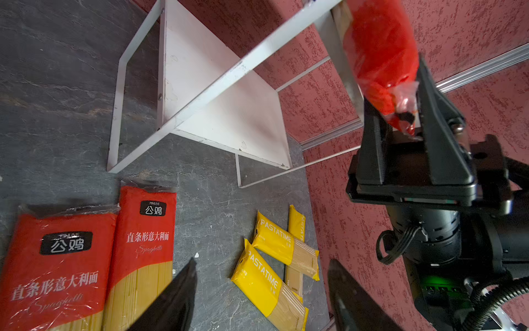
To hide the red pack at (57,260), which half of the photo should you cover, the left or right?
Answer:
left
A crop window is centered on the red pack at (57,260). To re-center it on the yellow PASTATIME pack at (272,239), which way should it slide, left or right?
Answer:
right
